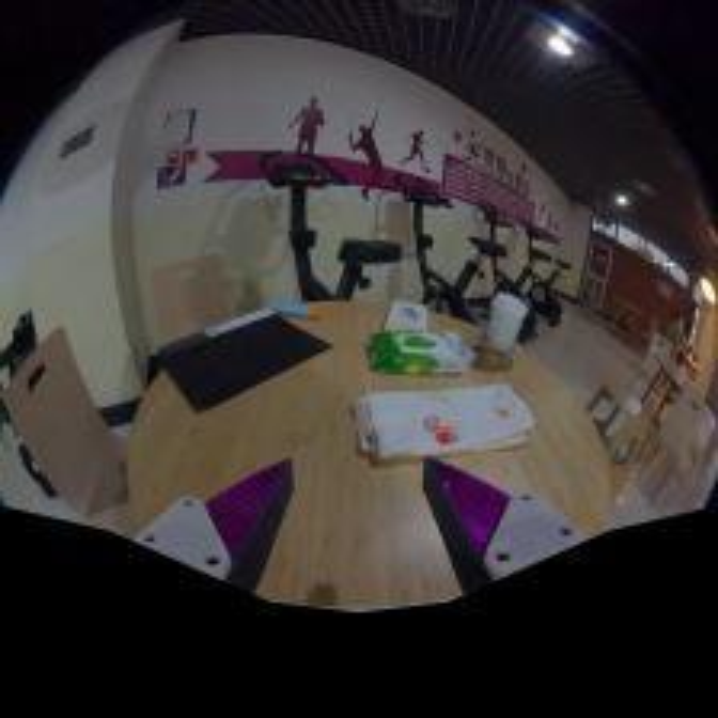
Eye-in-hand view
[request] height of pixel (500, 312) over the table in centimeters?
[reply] 12.3 cm.
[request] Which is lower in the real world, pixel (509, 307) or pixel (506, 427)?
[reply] Pixel (506, 427).
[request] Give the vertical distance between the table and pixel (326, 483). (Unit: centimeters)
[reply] 0.0 cm.
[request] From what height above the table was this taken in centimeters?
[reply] 29.0 cm.
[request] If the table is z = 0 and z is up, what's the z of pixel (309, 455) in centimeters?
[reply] 0.0 cm.
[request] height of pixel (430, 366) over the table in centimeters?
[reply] 2.0 cm.
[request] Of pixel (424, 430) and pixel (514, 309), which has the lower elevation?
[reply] Pixel (424, 430).
